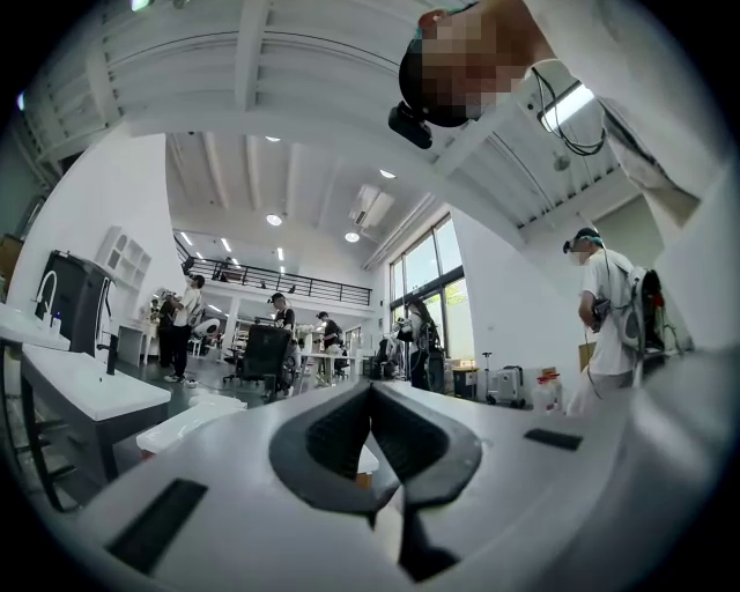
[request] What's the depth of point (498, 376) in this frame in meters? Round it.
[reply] The depth is 2.0 m.
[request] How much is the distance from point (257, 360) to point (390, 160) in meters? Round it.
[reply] Approximately 2.4 m.
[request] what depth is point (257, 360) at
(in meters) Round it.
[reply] About 1.7 m from the camera.
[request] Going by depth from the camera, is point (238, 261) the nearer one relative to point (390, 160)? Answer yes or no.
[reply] no
